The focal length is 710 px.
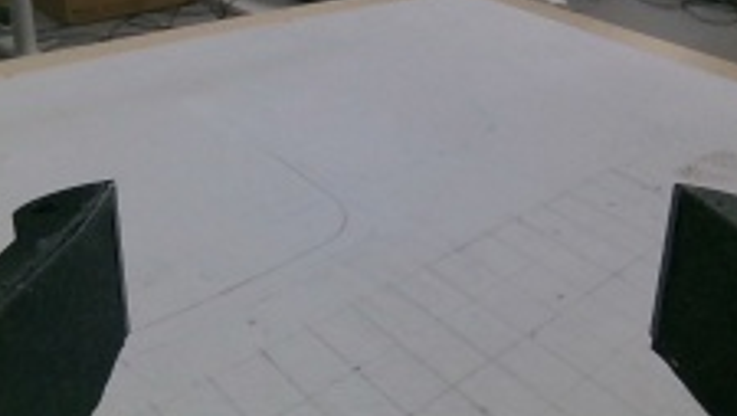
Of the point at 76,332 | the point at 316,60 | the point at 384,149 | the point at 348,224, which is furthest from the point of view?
the point at 316,60

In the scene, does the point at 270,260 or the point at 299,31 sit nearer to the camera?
the point at 270,260

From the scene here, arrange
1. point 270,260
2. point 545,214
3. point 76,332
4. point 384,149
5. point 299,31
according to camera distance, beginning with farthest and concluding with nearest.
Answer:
point 299,31 > point 384,149 > point 545,214 > point 270,260 > point 76,332

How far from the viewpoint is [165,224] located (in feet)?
0.94

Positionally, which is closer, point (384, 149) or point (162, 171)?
point (162, 171)

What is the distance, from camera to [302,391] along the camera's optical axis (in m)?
0.22

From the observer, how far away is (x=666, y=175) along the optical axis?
37.2 cm

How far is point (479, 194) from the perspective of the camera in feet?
1.10

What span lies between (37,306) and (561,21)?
57.1 cm

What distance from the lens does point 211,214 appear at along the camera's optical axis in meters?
0.30

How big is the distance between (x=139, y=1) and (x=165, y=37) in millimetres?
2102

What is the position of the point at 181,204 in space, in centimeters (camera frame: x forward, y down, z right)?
(30.0, -0.1, -8.0)

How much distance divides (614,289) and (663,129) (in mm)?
175

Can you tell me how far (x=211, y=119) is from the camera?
0.37m

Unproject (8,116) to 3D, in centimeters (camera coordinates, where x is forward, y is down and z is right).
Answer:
(35.0, -4.7, -18.4)

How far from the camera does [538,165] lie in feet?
1.20

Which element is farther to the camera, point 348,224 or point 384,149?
point 384,149

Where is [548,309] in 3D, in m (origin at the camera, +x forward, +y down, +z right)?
(0.268, 0.037, 0.066)

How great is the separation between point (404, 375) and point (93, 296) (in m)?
0.16

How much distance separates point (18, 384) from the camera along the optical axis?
0.07 m

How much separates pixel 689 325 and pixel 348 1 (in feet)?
1.79

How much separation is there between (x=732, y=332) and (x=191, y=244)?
0.22 m

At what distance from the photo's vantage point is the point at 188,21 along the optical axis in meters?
2.37
